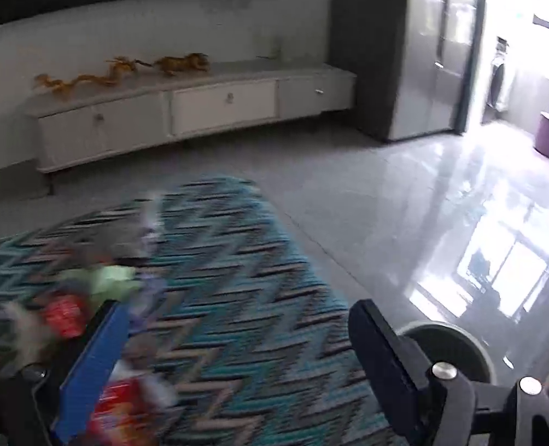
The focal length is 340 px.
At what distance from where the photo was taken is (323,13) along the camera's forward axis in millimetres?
1855

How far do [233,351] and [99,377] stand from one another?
0.23m

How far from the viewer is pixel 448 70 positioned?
6.248 feet

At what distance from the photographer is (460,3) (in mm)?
1622

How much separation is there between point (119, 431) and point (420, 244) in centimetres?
121.3

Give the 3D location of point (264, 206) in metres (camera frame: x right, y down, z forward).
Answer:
(-0.014, -0.024, 0.479)

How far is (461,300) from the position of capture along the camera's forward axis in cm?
97.6

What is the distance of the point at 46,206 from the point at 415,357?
4.892 ft

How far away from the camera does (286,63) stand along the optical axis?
180.2 centimetres

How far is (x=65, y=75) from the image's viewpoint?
1.24m

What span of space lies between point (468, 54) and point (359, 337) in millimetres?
2659

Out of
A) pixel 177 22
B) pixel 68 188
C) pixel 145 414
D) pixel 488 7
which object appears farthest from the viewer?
pixel 488 7

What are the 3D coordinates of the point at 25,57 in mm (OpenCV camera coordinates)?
(-1108, -754, 1072)

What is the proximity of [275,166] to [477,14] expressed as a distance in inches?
77.99

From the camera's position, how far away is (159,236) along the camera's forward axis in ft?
1.34

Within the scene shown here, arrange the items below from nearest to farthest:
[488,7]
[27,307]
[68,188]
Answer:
[27,307] < [68,188] < [488,7]

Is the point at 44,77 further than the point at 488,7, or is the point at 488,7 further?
the point at 488,7

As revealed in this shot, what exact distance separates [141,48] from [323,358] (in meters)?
1.63

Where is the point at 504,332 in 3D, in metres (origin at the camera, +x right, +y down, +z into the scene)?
(0.754, 0.355, 0.856)

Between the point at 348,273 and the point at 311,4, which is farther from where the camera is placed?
the point at 311,4

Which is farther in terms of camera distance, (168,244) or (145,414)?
(168,244)

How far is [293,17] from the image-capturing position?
5.819 ft

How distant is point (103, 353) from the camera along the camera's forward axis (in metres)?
0.08
